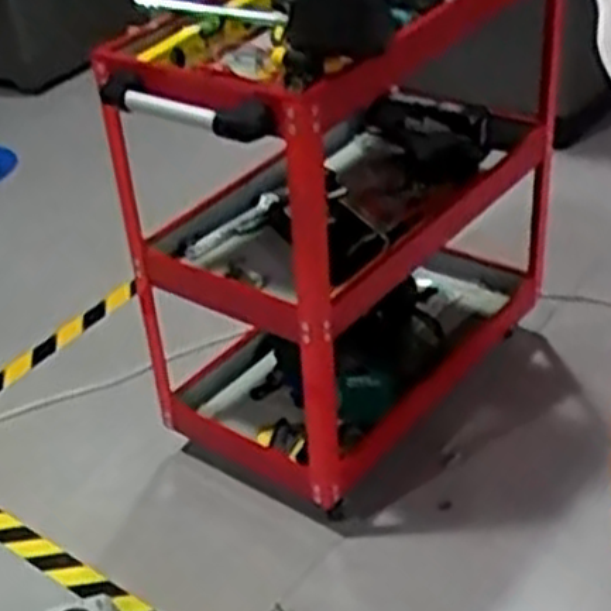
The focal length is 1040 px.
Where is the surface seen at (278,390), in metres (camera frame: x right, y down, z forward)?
(-0.045, 0.142, 1.735)

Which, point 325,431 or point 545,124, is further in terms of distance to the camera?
point 545,124

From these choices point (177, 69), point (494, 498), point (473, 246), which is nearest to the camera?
point (177, 69)

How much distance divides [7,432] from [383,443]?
0.668 meters

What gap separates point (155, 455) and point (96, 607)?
0.321 metres

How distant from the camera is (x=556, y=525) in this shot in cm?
157.0

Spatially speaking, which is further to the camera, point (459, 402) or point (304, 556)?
point (459, 402)

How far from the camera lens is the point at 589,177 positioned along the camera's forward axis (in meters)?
1.947

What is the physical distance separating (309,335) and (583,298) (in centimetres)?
77.2

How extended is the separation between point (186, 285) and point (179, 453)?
0.298 m

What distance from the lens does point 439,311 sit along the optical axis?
185.3 cm

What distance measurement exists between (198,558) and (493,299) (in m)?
0.724

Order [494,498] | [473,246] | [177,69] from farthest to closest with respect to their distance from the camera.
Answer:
[473,246] → [494,498] → [177,69]

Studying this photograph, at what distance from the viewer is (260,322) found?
5.870 ft

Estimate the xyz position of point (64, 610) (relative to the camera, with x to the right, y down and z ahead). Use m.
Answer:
(-0.343, 0.434, 1.445)

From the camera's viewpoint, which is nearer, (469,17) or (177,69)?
(177,69)

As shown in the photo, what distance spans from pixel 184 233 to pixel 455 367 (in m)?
0.512

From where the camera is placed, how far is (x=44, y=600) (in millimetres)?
1464

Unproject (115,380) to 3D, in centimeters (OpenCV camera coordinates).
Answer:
(-34.3, 13.5, 185.5)

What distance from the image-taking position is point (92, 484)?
167.6 cm

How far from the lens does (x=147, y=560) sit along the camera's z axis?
1555 millimetres

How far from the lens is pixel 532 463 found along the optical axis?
5.486ft

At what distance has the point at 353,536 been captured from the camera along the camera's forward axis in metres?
1.548
